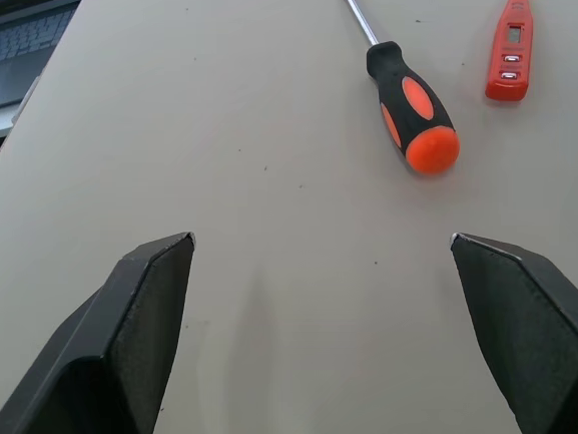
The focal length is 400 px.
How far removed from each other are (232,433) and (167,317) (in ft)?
0.24

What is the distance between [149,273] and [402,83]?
150mm

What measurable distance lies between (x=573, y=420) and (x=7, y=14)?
92.6 centimetres

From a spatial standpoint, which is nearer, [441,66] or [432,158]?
[432,158]

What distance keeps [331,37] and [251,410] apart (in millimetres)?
208

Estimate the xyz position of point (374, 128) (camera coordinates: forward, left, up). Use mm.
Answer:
(193, -41, 43)

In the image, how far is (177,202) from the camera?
195 mm

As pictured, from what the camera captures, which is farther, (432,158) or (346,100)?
(346,100)

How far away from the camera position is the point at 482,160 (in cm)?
17.0

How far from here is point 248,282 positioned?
16.1 centimetres

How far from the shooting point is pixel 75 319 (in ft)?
0.21

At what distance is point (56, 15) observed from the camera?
2.275 ft

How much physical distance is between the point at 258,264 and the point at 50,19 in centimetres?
74.4

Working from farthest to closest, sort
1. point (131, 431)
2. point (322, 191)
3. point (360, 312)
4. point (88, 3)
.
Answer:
point (88, 3), point (322, 191), point (360, 312), point (131, 431)

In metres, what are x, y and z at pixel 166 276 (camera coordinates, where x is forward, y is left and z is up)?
(0.083, 0.025, -0.012)

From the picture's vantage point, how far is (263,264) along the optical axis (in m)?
0.17

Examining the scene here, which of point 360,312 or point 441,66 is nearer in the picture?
point 360,312

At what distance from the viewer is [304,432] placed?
127 millimetres

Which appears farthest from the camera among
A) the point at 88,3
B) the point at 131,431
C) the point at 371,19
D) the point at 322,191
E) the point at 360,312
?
the point at 88,3

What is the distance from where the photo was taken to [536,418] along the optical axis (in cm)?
6.8

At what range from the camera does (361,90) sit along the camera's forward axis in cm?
20.9

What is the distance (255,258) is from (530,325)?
4.44 inches

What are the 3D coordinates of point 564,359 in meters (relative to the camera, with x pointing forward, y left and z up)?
(0.062, -0.044, -0.023)
